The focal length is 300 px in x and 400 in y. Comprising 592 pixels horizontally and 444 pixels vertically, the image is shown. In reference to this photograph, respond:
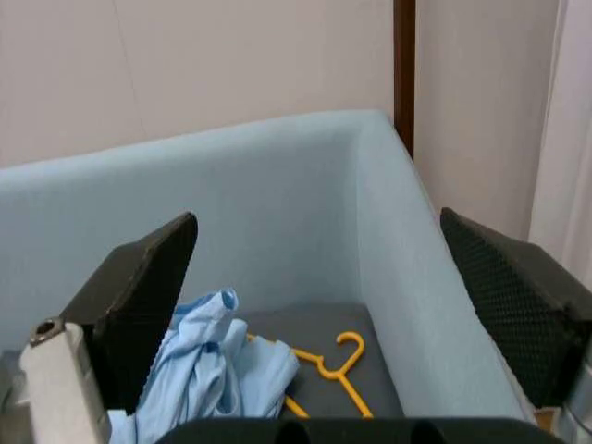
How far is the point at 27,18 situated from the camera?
76.6cm

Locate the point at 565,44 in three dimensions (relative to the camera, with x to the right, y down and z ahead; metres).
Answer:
(0.687, -0.339, 0.750)

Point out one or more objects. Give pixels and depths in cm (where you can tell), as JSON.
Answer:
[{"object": "yellow hanger", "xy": [340, 375]}, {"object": "crumpled light-blue shirt", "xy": [204, 371], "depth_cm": 48.4}]

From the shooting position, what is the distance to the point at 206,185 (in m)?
0.77

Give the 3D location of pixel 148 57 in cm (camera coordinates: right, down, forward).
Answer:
(-38.8, -33.4, 79.8)

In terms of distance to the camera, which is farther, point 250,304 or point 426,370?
point 250,304

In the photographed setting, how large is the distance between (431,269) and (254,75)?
59.4cm

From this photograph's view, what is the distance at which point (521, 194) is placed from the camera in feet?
3.12

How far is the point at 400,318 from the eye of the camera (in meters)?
0.51

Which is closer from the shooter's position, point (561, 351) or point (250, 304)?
point (561, 351)

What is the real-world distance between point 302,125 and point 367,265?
1.024 feet

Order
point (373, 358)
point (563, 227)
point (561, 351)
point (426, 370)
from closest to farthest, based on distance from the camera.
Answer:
point (561, 351) < point (426, 370) < point (373, 358) < point (563, 227)

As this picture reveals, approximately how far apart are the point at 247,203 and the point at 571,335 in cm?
73.6

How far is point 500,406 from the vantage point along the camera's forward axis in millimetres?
319

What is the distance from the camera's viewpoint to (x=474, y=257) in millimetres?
101

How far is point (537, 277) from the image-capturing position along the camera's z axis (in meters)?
0.08

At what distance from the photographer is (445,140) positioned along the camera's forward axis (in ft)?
2.94

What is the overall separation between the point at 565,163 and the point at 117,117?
49.32 inches
